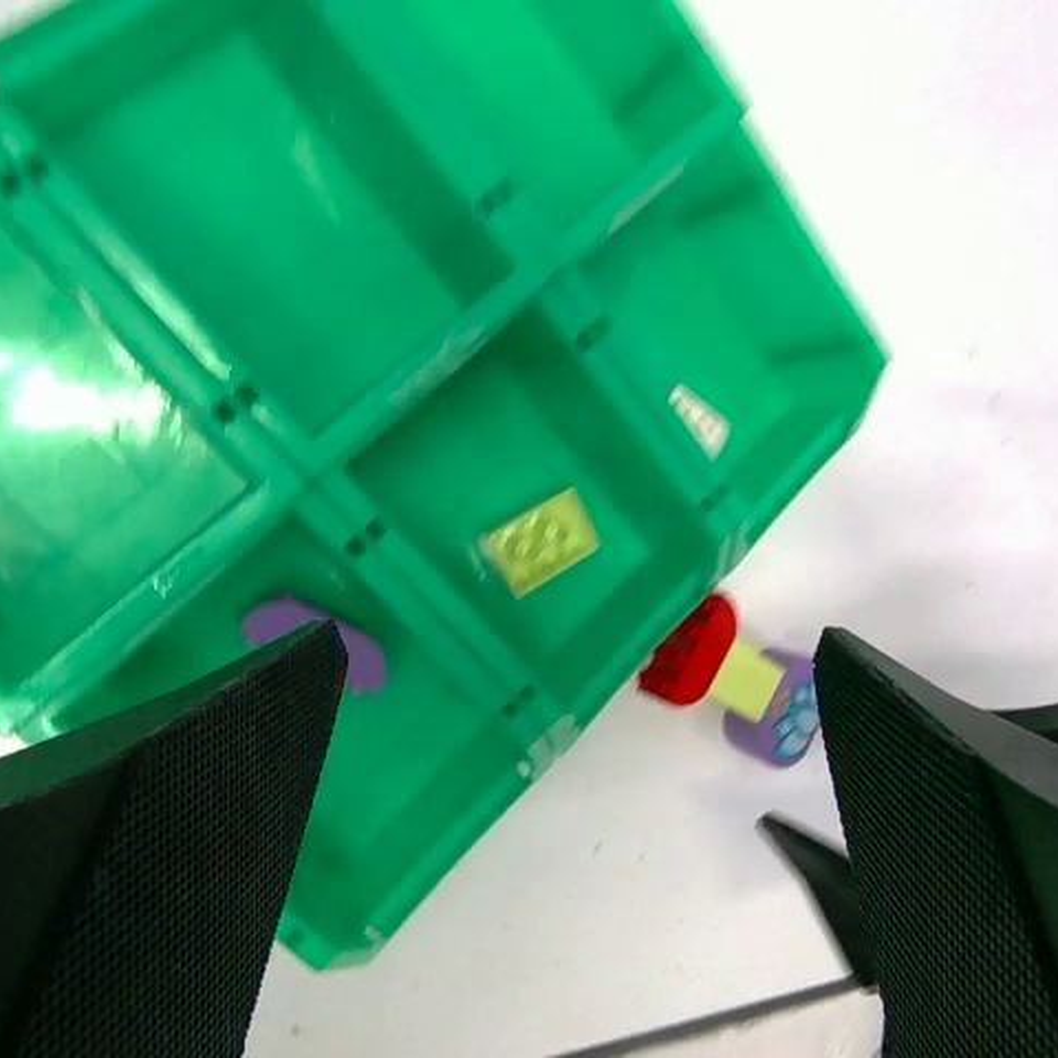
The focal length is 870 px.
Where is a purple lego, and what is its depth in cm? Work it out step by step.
Location: (785, 728)
Endpoints: (754, 756), (803, 658)
Apparent size = sqrt((803 - 754)^2 + (756 - 658)^2) = 110 px
Real size ≈ 5.9 cm
Depth = focal length * real size / apparent size = 870 * 5.9 / 110 = 46.7 cm
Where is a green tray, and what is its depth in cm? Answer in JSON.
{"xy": [300, 292], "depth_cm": 36.4}
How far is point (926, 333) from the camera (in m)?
0.533
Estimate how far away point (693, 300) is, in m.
0.453
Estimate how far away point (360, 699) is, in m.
0.389
